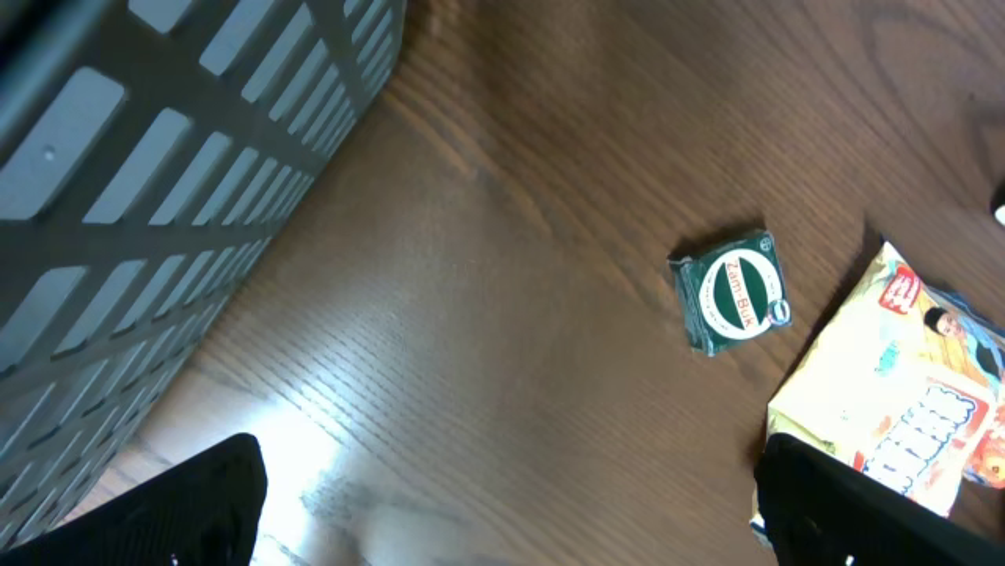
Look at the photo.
* **the green packet measured width:** 64 mm
